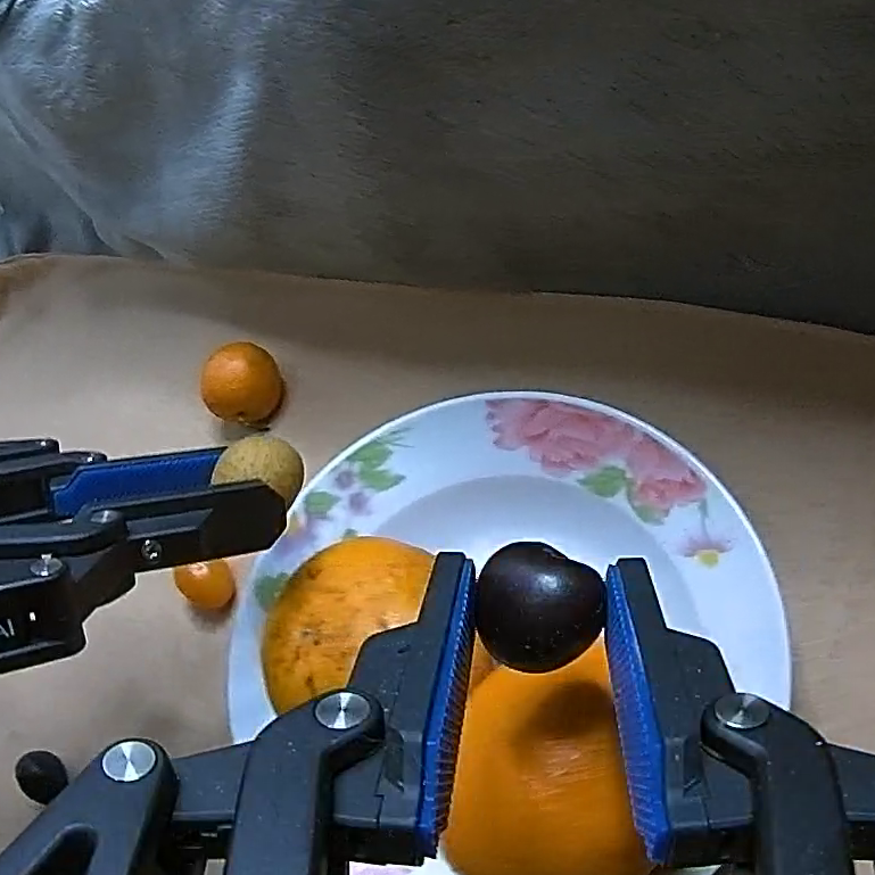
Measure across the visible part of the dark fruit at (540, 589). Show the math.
Physical size ≈ 2.3 cm
Endpoints: (540, 543), (540, 671)
Size in the image = 671 - 543 = 128 px
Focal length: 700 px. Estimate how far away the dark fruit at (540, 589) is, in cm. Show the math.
Depth = focal length * physical size / size in the image = 700 * 2.3 / 128 = 12.6 cm
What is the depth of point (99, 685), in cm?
25.9
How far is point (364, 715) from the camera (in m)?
0.073
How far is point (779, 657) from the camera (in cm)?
16.5
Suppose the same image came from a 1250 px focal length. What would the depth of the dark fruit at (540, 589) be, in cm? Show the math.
Depth = focal length * physical size / size in the image = 1250 * 2.3 / 128 = 22.5 cm
